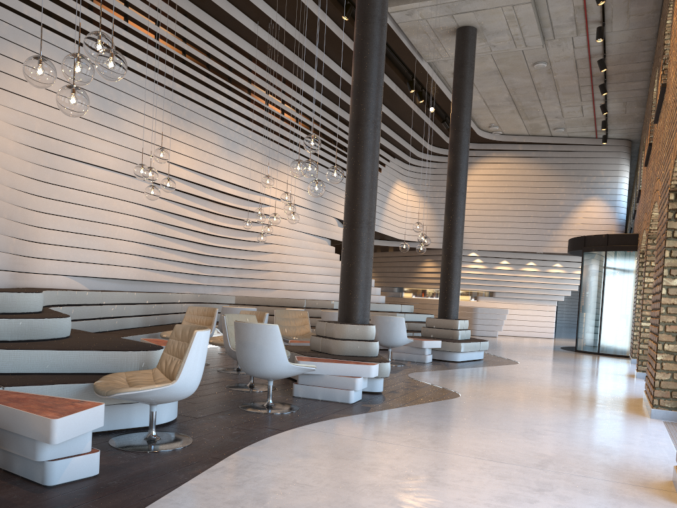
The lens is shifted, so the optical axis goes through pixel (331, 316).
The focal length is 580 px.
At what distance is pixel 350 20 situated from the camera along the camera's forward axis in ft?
34.6

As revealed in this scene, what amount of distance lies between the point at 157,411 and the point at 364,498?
1913 millimetres

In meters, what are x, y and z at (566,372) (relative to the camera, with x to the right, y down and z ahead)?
(3.76, 0.89, 9.32)

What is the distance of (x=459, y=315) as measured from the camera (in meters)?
18.8

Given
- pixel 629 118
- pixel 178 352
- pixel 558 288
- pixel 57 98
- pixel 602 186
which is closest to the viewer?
pixel 57 98

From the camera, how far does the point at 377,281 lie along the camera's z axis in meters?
21.8

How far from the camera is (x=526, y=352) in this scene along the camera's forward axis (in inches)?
513

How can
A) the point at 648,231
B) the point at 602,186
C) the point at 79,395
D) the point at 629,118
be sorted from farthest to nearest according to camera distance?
the point at 602,186 > the point at 629,118 > the point at 648,231 > the point at 79,395

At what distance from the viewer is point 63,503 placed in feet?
8.81

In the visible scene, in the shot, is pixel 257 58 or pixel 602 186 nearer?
pixel 257 58

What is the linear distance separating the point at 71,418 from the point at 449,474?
2106 millimetres

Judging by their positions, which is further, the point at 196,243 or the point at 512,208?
the point at 512,208

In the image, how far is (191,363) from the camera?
366cm

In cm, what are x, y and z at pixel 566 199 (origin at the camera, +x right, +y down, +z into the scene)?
(713, -356, 1766)

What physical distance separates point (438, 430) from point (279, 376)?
1.40m

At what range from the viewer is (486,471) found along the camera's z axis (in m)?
3.57

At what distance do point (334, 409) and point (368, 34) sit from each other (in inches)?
168

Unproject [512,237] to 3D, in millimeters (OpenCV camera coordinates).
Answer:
(5600, -2473, 18036)

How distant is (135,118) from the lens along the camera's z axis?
26.6ft

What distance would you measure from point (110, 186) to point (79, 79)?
488 cm

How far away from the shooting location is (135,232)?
328 inches

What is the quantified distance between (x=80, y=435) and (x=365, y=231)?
435cm
